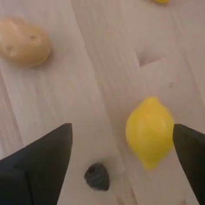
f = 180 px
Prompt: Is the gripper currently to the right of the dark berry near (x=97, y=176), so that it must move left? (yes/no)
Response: Yes

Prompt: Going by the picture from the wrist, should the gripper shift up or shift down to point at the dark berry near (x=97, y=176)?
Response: Down

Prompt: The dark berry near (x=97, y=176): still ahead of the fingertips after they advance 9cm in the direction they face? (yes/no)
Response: No

